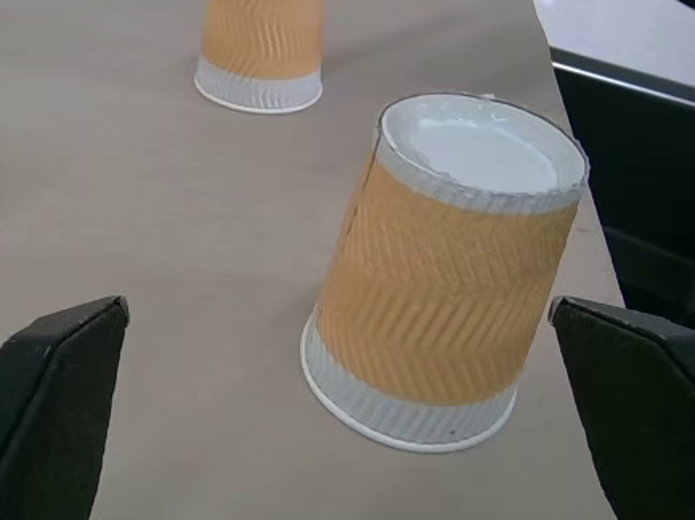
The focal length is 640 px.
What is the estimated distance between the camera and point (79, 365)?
7.7cm

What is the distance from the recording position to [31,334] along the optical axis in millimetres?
75

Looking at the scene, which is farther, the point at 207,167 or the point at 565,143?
the point at 207,167

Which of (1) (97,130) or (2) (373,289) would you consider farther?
(1) (97,130)

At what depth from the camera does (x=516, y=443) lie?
0.630ft

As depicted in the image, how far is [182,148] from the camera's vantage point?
297mm

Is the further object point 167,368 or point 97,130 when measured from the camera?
point 97,130

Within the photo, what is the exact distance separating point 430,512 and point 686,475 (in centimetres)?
10.8

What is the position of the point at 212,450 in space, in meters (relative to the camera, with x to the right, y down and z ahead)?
(-0.038, 0.054, 0.174)

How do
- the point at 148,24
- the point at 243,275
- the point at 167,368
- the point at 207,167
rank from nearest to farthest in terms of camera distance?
1. the point at 167,368
2. the point at 243,275
3. the point at 207,167
4. the point at 148,24

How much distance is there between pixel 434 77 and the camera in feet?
1.32

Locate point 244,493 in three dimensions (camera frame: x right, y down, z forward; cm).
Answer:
(-2.8, 6.3, 16.6)

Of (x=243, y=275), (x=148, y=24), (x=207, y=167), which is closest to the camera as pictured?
(x=243, y=275)

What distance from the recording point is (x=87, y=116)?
30.7 centimetres

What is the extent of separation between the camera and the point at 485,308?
17.6 cm

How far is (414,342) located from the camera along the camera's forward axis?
181 mm

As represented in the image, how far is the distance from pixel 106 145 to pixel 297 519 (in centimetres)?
20.3

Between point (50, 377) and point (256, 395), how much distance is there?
127mm

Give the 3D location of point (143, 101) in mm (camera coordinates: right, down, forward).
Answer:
(-108, -84, 327)

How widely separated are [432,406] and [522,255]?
0.05m

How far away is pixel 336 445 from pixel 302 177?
0.14m

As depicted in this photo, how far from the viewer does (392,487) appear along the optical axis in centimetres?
17.5

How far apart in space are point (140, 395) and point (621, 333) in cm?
14.0
